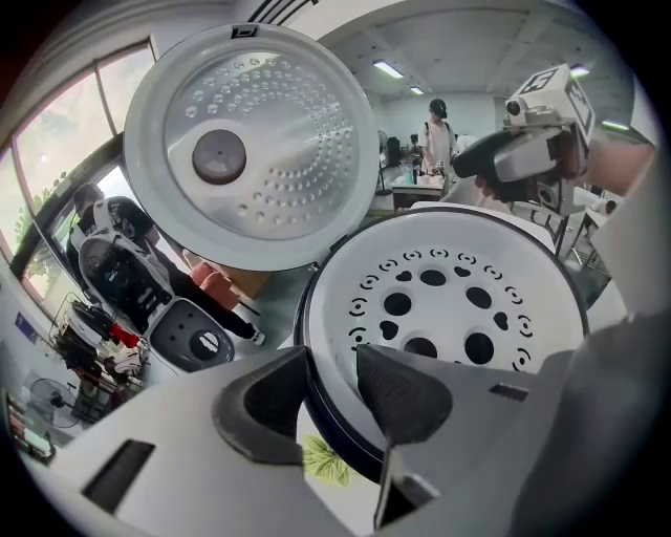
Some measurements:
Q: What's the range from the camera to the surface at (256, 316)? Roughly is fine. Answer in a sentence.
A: That's 1.5 m.
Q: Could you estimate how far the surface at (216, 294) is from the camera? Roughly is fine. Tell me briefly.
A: Close to 1.1 m.
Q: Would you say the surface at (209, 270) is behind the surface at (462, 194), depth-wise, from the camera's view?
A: yes
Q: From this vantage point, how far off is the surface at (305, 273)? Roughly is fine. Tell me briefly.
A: 1.8 m from the camera.
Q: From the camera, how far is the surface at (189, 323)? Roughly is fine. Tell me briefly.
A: Depth: 0.6 m.
